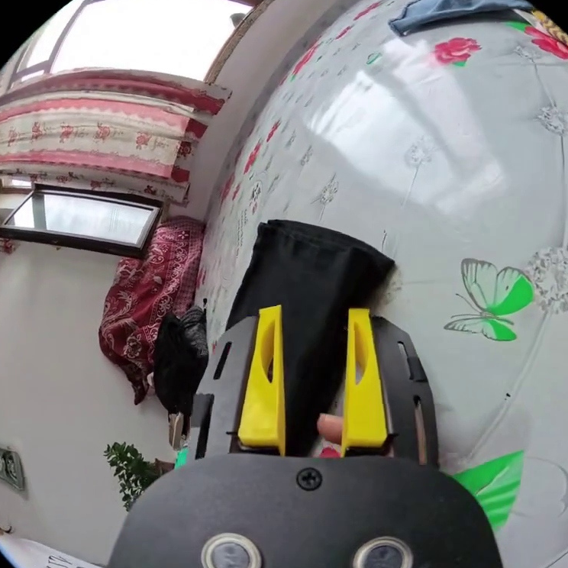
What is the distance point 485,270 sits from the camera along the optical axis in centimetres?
10.7

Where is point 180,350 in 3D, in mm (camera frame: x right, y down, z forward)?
(-417, 250, 779)

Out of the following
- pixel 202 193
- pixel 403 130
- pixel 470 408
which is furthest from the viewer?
pixel 202 193

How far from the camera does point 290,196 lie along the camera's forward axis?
428 mm

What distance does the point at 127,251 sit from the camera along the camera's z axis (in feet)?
5.279

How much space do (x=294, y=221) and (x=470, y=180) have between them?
27.0 cm

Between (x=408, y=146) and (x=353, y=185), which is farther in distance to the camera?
(x=353, y=185)

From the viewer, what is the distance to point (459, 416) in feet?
0.307

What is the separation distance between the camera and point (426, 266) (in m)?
0.151

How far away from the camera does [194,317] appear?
96.8cm

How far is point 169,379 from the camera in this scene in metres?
0.774

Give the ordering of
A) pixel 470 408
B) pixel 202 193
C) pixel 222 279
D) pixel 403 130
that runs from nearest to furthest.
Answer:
pixel 470 408 → pixel 403 130 → pixel 222 279 → pixel 202 193

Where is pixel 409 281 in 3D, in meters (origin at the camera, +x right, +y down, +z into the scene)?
(0.105, -0.005, 0.163)

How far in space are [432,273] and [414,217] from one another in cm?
5.8

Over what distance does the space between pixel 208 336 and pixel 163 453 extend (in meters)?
1.400

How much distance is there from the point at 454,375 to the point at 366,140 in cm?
30.3

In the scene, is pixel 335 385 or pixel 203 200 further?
pixel 203 200

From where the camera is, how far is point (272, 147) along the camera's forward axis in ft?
2.321

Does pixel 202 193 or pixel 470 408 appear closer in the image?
pixel 470 408

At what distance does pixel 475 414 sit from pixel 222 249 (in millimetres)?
1029

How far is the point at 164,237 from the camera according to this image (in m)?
1.836

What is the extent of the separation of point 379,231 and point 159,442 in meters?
2.103

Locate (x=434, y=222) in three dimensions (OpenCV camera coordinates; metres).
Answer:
(0.124, -0.056, 0.152)
